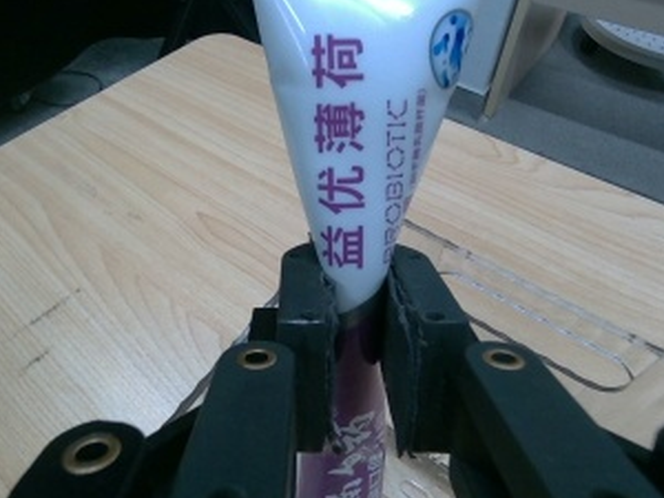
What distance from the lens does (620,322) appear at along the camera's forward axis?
25.6 centimetres

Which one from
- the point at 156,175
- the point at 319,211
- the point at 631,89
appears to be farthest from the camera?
the point at 631,89

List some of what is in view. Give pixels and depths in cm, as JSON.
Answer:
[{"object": "white tube", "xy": [372, 129], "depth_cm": 7.7}]

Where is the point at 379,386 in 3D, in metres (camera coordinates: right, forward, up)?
(0.010, 0.099, -0.028)

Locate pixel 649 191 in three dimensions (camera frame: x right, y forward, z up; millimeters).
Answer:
(775, 1207, 141)

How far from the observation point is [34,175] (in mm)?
310

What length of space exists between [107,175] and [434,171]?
0.717 feet

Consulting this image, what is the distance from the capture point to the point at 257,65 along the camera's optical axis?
1.338 ft

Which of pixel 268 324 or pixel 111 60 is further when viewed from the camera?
pixel 111 60

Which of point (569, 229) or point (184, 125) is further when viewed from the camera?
point (184, 125)

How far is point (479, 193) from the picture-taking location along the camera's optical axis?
1.031ft

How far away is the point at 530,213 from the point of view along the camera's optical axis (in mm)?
304

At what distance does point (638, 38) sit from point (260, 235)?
163.0 centimetres

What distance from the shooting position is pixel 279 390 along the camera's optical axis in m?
0.06

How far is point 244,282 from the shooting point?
0.26 m

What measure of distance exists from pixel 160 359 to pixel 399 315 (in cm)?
17.9

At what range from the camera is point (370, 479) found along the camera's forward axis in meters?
0.11

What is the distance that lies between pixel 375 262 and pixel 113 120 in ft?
1.07
